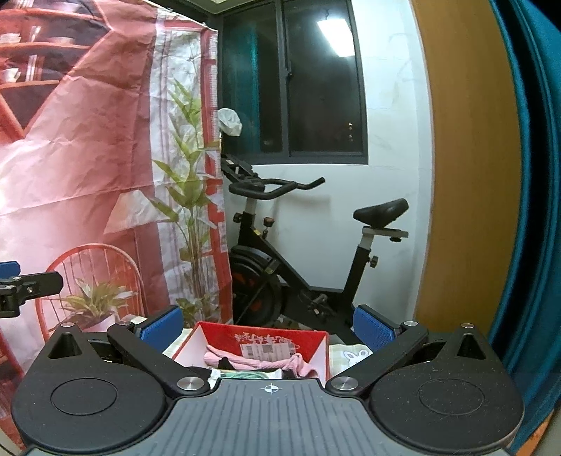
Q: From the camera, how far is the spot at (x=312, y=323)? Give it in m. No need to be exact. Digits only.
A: 1.3
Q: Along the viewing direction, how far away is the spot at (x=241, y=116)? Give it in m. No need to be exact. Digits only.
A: 1.7
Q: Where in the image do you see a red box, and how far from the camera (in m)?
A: (x=315, y=345), 0.6m
